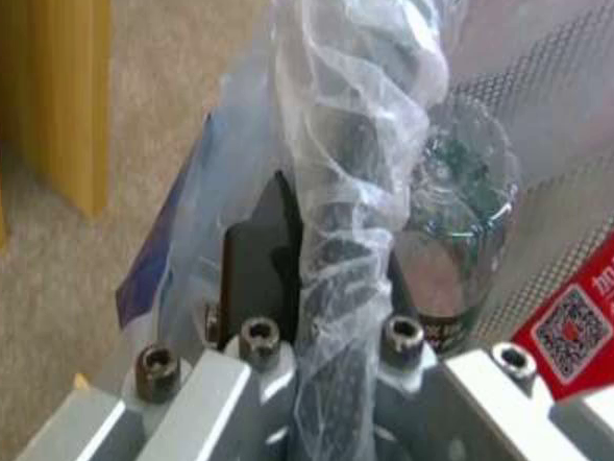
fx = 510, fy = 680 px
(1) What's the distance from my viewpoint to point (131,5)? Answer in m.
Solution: The camera sees point (131,5) at a depth of 0.905 meters.
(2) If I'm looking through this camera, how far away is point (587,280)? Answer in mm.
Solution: From the lens, point (587,280) is about 201 millimeters away.
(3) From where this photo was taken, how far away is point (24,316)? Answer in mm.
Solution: From where the picture was taken, point (24,316) is about 475 millimeters away.
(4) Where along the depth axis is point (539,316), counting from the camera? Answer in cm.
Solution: The estimated depth of point (539,316) from the camera is 20.7 centimeters.
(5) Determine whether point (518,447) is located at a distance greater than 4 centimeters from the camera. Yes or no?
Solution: Yes
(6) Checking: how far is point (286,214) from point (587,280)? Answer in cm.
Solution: Taking depth into account, point (286,214) and point (587,280) are 13.5 centimeters apart.
